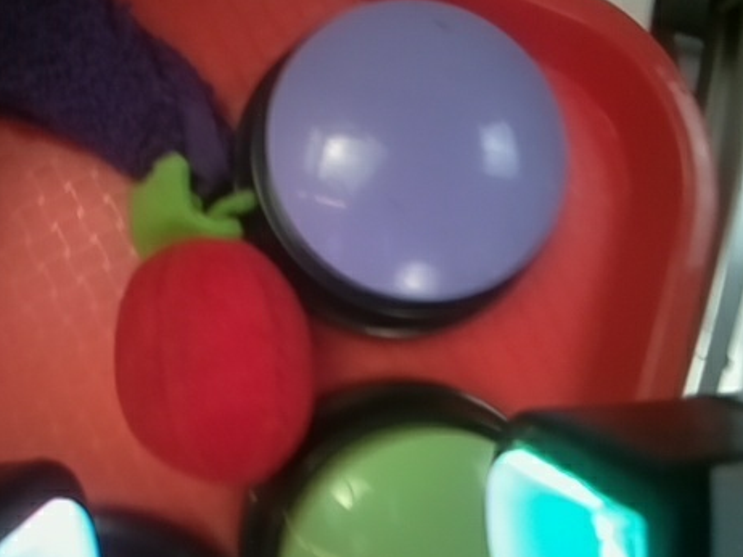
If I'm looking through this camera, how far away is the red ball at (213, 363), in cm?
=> 10.3 cm
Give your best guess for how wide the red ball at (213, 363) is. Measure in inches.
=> 1.7 in
